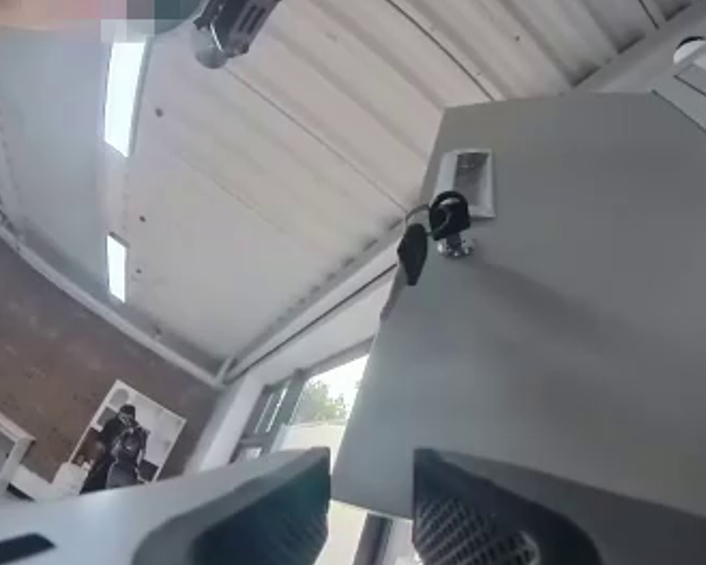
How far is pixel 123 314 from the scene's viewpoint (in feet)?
11.87

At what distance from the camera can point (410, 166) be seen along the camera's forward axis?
1.56 metres

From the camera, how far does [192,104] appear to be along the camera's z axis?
1601 mm

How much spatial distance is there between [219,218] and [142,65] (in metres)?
1.18

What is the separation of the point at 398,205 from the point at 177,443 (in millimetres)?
3806

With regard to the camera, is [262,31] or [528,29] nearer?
[528,29]

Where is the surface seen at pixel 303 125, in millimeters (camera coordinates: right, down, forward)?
(-253, -792, 1558)

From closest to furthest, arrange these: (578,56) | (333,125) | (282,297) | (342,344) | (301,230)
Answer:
(578,56)
(333,125)
(301,230)
(342,344)
(282,297)

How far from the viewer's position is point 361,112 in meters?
1.43

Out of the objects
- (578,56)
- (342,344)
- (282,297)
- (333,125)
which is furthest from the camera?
(282,297)

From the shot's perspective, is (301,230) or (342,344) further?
(342,344)

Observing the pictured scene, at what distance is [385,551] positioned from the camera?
1.00 m

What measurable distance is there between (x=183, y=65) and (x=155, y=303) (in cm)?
291.9

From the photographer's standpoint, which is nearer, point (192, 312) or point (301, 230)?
point (301, 230)

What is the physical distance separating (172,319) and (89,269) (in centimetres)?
124.7

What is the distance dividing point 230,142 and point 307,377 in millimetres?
1973

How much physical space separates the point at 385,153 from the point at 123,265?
2.33 meters

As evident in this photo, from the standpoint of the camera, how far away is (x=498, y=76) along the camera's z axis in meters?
1.13

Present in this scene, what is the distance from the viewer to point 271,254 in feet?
7.68

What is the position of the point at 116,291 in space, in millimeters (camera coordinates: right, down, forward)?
(-2363, 64, 2877)

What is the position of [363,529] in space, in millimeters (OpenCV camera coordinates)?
(32, 958, 1068)

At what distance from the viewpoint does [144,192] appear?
2.22m

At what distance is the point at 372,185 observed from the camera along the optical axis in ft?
5.58
